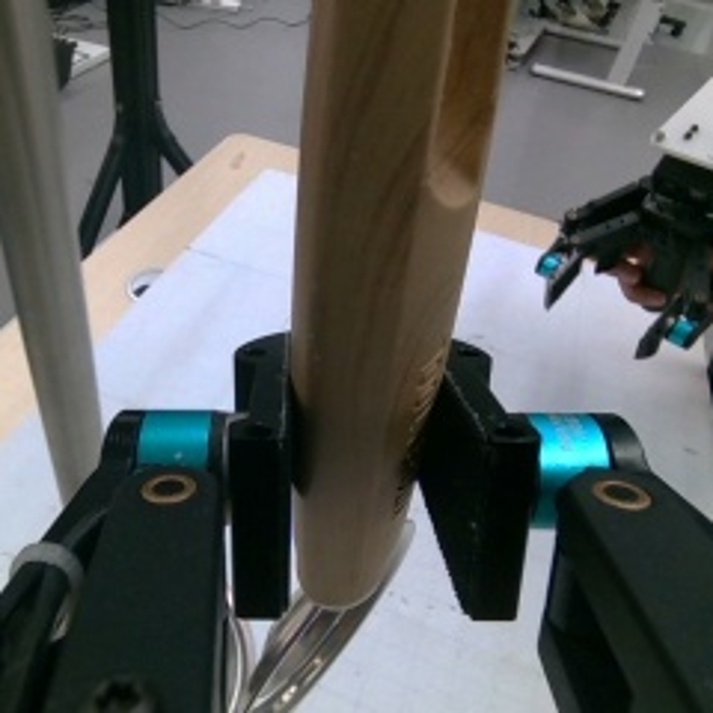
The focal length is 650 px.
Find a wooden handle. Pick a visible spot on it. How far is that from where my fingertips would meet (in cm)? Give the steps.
Where the fingertips would meet: pixel (349, 399), depth ≈ 11.4 cm
Wooden handle: pixel (405, 57), depth ≈ 6.2 cm
Forward = object depth − fingertip depth = 6.2 − 11.4 = -5.2 cm
Right of the fingertips ≈ 0.1 cm
Down from the fingertips ≈ -3.6 cm
Total distance = √(forward² + right² + down²) = √((-5.2)² + 0.1² + (-3.6)²) = 6.3 cm
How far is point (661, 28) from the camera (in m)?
3.509
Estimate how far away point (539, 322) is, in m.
0.624
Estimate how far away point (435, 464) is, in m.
0.094
